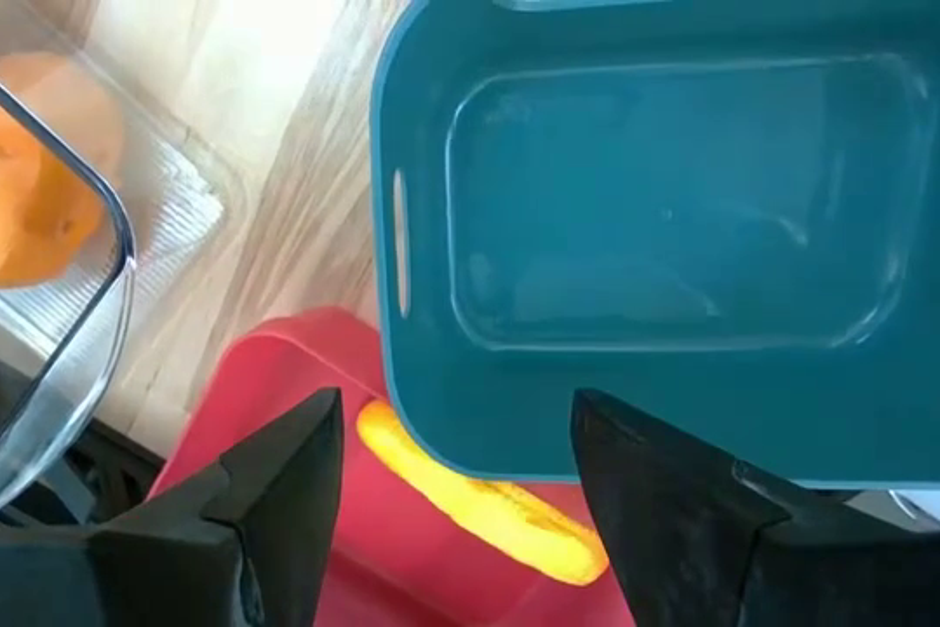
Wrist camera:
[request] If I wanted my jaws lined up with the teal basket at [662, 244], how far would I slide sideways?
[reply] 3.7 inches to the right
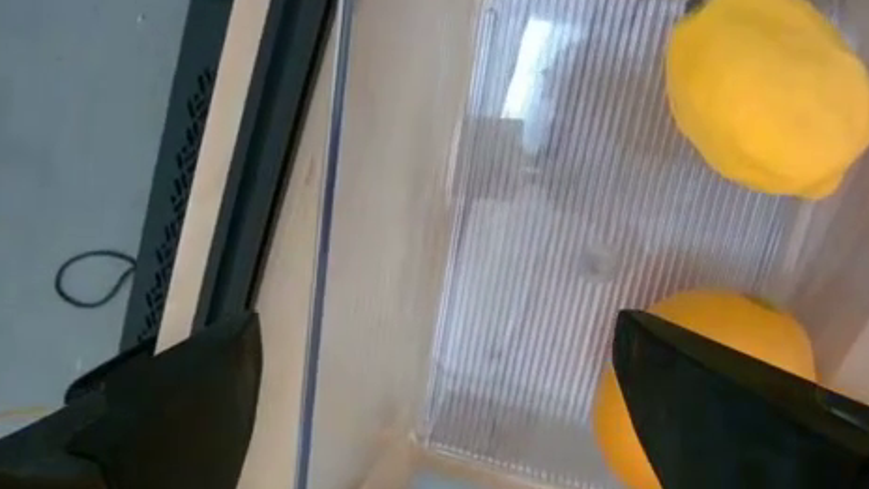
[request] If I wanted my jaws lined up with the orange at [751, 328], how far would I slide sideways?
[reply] 3.9 inches to the right
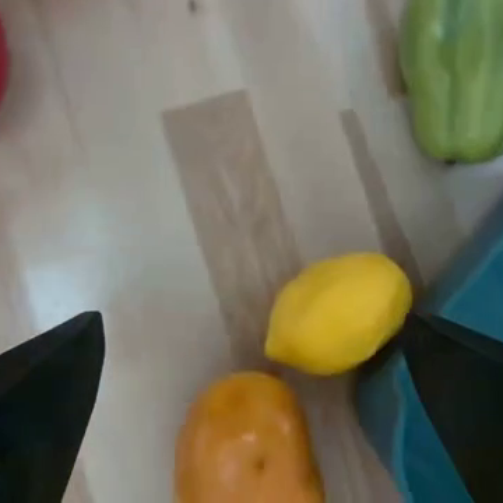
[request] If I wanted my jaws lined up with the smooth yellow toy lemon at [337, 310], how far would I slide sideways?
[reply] 1.6 inches to the right
